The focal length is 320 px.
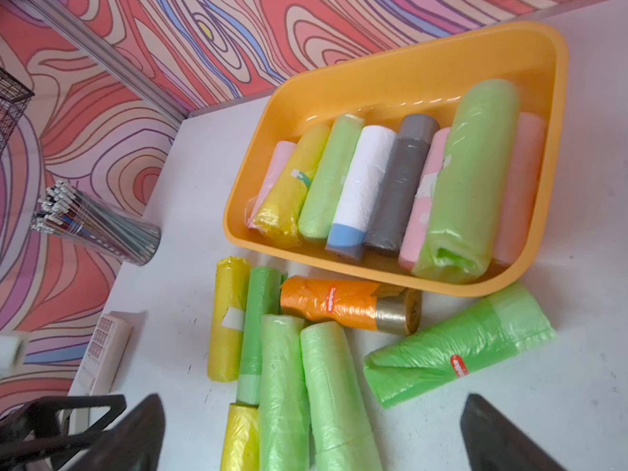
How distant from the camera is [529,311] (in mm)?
239

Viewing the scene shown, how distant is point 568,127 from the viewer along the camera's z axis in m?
0.309

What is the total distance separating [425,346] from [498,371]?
0.065m

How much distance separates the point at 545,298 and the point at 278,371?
252 mm

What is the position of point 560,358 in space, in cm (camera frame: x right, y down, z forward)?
(19.3, 9.0, 25.3)

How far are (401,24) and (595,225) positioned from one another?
0.351m

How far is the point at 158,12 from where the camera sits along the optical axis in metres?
0.566

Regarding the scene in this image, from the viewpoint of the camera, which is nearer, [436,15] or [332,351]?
[332,351]

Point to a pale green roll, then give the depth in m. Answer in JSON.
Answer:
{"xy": [468, 178], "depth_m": 0.248}

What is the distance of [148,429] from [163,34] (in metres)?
0.711

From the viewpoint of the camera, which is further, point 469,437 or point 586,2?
point 586,2

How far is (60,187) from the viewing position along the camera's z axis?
510 mm

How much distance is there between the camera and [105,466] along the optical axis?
0.069 meters

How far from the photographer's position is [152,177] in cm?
78.3

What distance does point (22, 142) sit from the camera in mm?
591

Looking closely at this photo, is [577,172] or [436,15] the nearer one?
[577,172]

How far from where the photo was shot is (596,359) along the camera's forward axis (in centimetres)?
24.2

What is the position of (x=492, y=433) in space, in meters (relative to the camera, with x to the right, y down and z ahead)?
(0.045, 0.046, 0.081)
